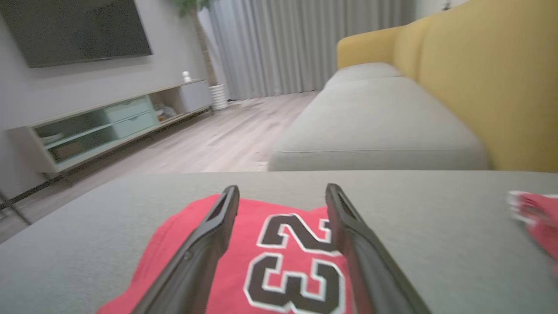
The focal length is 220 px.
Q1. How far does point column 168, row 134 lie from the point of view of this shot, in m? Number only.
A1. 2.524

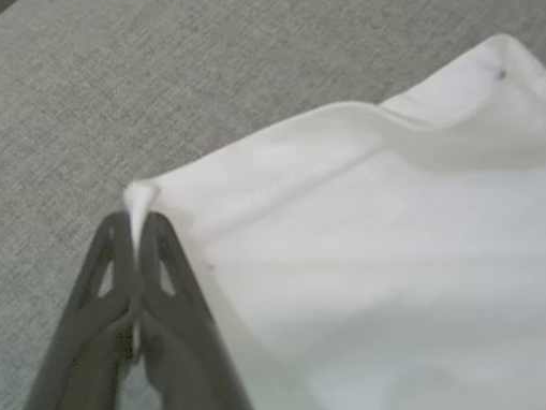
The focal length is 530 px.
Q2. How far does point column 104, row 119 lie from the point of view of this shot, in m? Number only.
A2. 0.141

